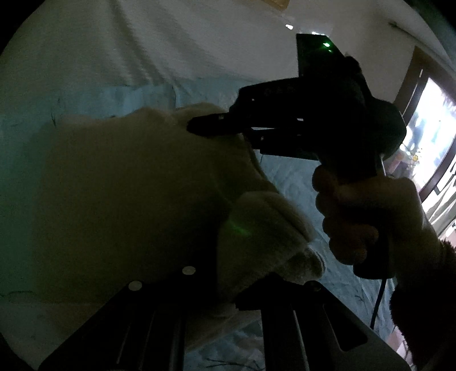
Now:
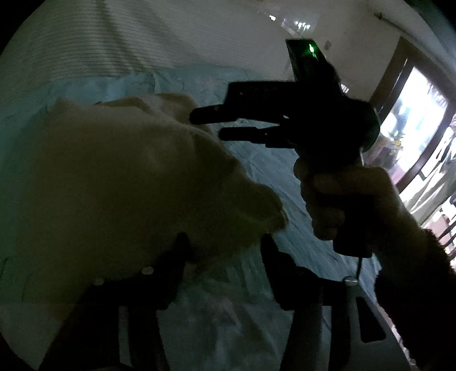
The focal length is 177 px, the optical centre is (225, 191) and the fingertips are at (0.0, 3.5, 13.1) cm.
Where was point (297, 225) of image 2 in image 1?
[329, 268]
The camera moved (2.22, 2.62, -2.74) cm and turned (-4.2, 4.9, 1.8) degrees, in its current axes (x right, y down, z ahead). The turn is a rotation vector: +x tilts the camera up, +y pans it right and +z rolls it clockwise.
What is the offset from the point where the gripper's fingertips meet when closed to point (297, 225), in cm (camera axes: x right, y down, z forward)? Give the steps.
In image 1: (329, 268)
Lens distortion: too large to triangulate
Depth ≈ 22.3 cm
Right of the camera ≈ 9.7 cm
Down from the camera ≈ 4.6 cm
Offset = (right, down, depth) - fingertips = (9.7, 4.6, 22.3) - (0.0, 3.5, 13.1) = (9.7, 1.1, 9.2) cm
Would the fingertips close on that exact spot? no
